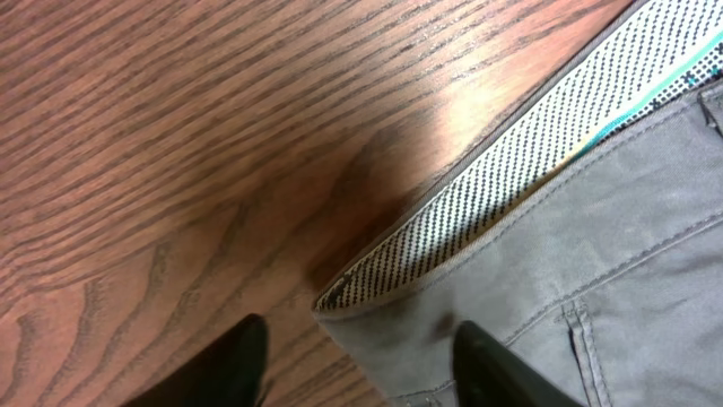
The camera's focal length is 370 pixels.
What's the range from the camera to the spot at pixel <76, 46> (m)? Roughly 0.111 metres.
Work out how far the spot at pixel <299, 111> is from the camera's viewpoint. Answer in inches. Looks like 4.4 inches.
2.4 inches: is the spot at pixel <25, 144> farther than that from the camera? Yes.
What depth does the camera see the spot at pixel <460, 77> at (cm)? Its depth is about 10.7 centimetres.
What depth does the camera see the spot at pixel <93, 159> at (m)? Maybe 0.118 metres.
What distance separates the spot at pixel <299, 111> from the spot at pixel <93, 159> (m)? Roughly 0.070 metres.
